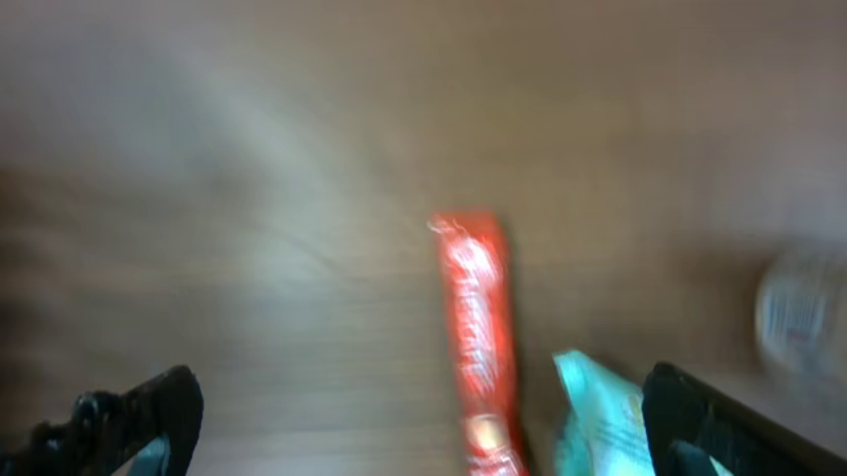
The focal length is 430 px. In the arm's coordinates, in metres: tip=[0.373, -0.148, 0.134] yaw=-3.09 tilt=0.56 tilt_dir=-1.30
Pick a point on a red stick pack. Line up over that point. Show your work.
Red stick pack: pixel (471, 243)
Spot straight below the gripper: (460, 324)
Gap right in the image ≈ 0.006 m
Gap up in the image ≈ 0.045 m
Image right, in the arm's axes = (cos(yaw), sin(yaw)) = (cos(-3.09), sin(-3.09)) = (-0.999, -0.052)
Image up, in the arm's axes = (-sin(yaw), cos(yaw)) = (0.052, -0.999)
Move = gap right × image right + gap up × image up = 0.006 × (-0.999, -0.052) + 0.045 × (0.052, -0.999) = (-0.004, -0.045) m
Goal = tip + move = (0.373, -0.148) + (-0.004, -0.045) = (0.369, -0.193) m
Distance to move = √((-0.004)² + (-0.045)²) = 0.045 m
Lined up before the move (within 0.02 m)? 0.045 ≥ 0.02, so no
